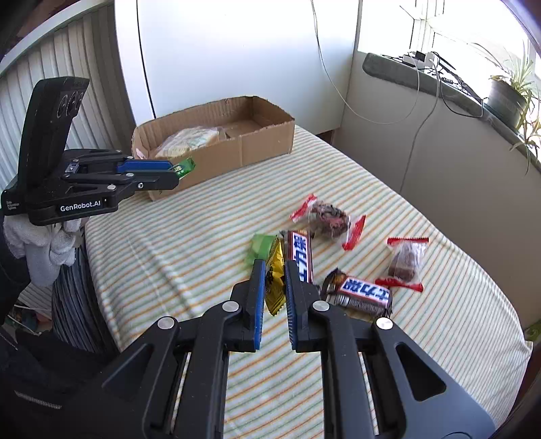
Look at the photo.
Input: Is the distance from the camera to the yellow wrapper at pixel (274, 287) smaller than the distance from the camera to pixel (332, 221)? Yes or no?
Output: Yes.
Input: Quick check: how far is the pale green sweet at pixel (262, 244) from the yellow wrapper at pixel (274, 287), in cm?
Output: Approximately 11.0 centimeters.
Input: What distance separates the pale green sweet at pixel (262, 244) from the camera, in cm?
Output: Approximately 22.2 centimeters.
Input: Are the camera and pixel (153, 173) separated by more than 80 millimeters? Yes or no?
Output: Yes.
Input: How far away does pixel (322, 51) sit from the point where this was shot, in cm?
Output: Approximately 44.5 centimeters.
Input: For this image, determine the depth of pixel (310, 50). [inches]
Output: Approximately 16.7 inches.
